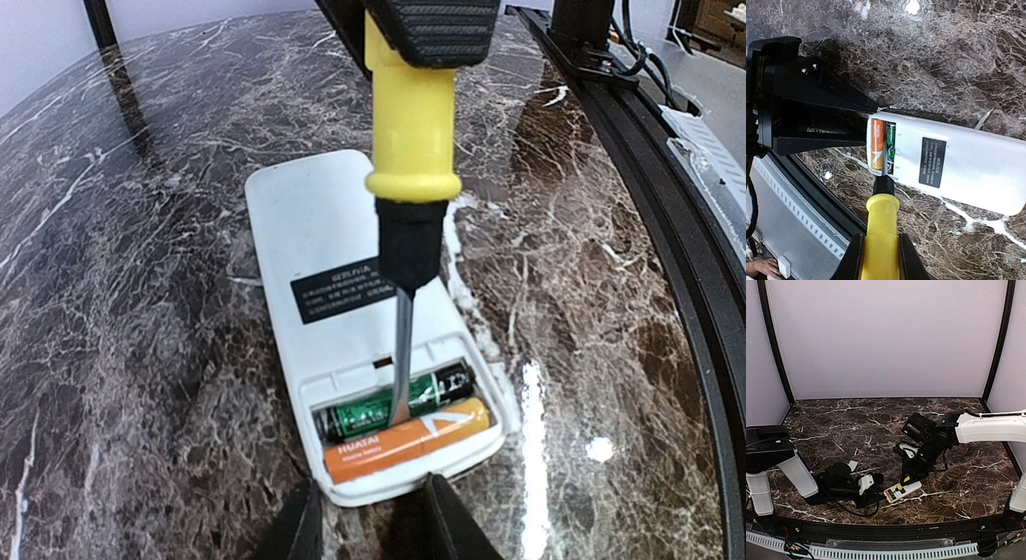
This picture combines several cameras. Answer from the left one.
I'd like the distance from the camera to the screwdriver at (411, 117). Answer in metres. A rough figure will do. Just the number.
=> 0.07
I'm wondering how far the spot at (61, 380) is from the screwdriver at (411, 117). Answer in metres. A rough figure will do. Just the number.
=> 0.15
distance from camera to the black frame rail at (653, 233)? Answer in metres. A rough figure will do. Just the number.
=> 0.16
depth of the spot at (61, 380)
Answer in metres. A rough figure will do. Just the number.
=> 0.12
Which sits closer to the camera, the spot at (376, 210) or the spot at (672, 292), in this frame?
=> spot at (376, 210)
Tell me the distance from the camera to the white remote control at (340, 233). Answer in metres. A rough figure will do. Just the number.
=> 0.13
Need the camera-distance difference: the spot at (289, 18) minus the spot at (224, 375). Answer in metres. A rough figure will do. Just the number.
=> 0.32
